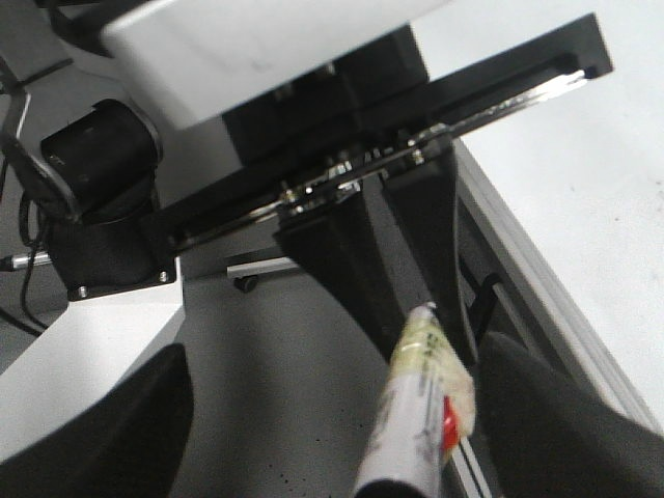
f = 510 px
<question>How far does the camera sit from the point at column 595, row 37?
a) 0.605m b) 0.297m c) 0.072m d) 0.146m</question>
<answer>d)</answer>
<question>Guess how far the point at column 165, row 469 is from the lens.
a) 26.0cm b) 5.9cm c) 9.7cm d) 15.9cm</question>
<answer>c)</answer>
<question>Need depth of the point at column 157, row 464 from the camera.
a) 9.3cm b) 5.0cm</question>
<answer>a)</answer>
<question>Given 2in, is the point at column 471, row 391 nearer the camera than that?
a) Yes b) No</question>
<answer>b)</answer>
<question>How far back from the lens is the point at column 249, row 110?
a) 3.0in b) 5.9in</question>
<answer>b)</answer>
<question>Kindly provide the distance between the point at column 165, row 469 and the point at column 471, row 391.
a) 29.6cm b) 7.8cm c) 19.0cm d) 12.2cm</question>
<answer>b)</answer>
